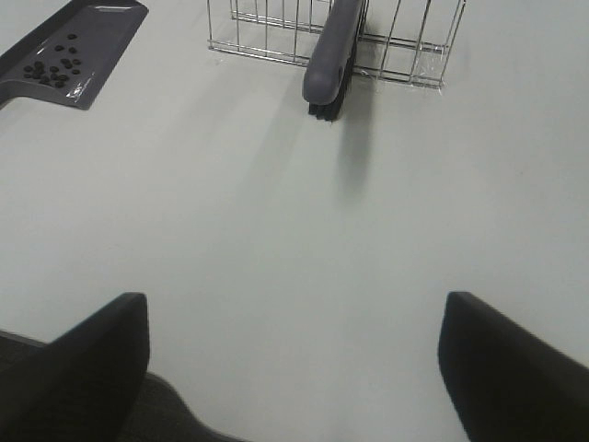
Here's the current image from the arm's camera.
I need to move sideways to line up with the handle, and the move is 2.8 cm to the right.
Counting only the direction the gripper points, the handle is ahead of the jaw tips by 26.0 cm.
